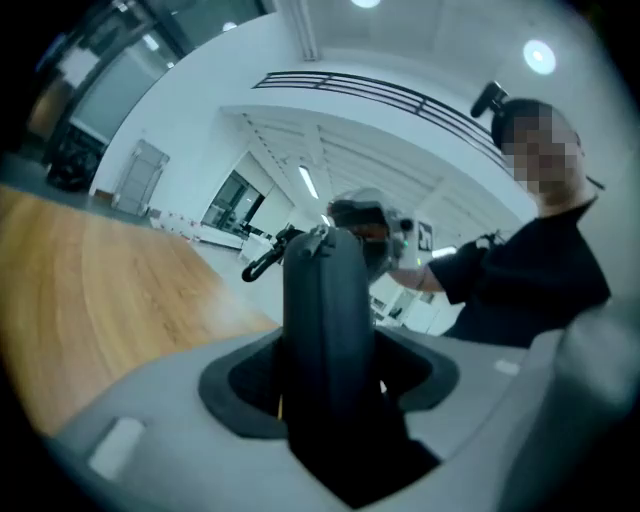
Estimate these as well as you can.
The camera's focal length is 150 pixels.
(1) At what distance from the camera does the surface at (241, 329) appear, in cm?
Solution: 38.0 centimetres
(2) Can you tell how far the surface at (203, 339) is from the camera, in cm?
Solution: 26.4 centimetres
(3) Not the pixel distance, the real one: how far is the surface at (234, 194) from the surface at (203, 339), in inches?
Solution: 160.8 inches
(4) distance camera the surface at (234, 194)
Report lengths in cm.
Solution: 335.1 centimetres
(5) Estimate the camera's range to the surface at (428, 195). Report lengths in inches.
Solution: 68.4 inches
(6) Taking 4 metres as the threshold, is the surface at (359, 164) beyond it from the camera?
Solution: Nope
